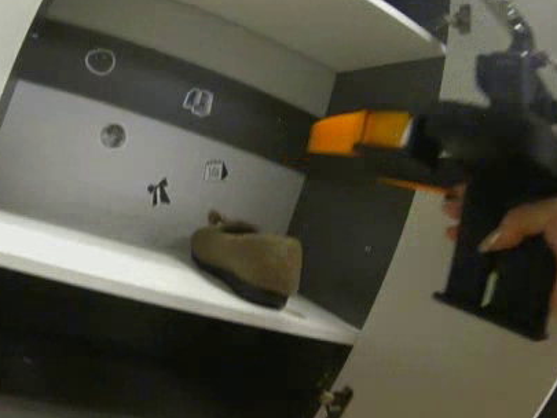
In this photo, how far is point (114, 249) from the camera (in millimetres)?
495

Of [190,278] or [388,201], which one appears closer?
[190,278]

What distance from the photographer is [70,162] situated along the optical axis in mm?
569

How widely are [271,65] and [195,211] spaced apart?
12.01 inches

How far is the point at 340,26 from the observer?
0.600 metres

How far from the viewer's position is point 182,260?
58.4 centimetres

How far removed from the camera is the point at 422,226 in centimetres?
50.0

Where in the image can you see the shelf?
(134, 267)

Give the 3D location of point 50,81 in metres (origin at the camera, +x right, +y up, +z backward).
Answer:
(-0.303, 0.216, -0.538)

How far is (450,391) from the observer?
371mm

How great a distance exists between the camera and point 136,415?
0.437 m

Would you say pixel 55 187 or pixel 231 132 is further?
pixel 231 132

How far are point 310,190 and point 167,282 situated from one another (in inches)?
14.78

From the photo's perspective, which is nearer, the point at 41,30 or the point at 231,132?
the point at 41,30

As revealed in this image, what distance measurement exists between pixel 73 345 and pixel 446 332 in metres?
0.496

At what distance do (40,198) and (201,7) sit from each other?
1.393ft

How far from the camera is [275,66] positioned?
2.326 feet

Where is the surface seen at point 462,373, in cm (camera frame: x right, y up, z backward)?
(18.9, -16.2, -37.1)
